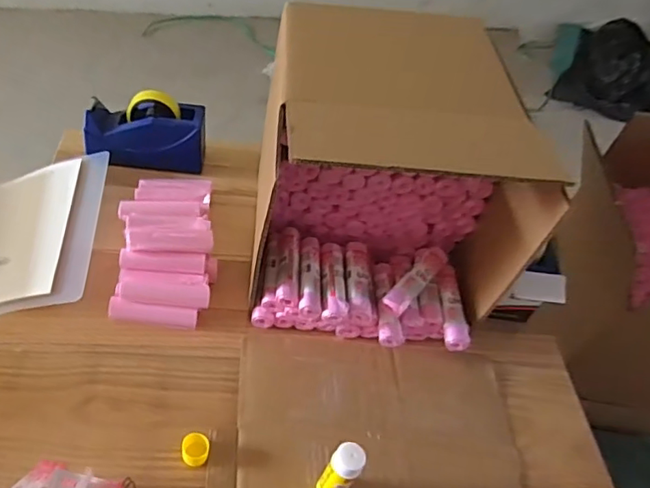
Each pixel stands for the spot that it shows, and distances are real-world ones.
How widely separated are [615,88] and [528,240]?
1.867 metres

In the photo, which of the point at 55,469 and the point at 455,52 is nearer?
the point at 55,469

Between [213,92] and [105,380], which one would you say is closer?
[105,380]

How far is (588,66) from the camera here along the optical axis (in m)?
2.364

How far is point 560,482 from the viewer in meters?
0.684

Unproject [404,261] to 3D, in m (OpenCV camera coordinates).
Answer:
(0.104, 0.027, 0.815)

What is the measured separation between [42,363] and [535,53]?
2369mm

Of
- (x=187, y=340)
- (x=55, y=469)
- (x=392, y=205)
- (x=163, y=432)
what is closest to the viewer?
(x=55, y=469)

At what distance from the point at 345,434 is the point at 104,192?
50.2cm

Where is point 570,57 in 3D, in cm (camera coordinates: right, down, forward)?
(91.1, -71.3, 244.2)

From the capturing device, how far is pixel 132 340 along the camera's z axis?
66.7 centimetres

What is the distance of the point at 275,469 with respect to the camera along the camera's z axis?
2.002ft

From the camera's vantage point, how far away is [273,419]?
0.652 m

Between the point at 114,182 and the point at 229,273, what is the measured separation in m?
0.242

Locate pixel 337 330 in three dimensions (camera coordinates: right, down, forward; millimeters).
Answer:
(12, 117, 748)

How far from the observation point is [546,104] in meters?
2.288

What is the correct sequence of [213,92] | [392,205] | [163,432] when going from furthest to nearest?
[213,92], [392,205], [163,432]

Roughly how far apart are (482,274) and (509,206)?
0.318 ft

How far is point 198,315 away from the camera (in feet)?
2.415

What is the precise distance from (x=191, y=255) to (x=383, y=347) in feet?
0.943

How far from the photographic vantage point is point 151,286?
69.3 cm

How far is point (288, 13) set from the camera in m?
0.800

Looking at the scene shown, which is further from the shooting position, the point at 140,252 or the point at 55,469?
the point at 140,252
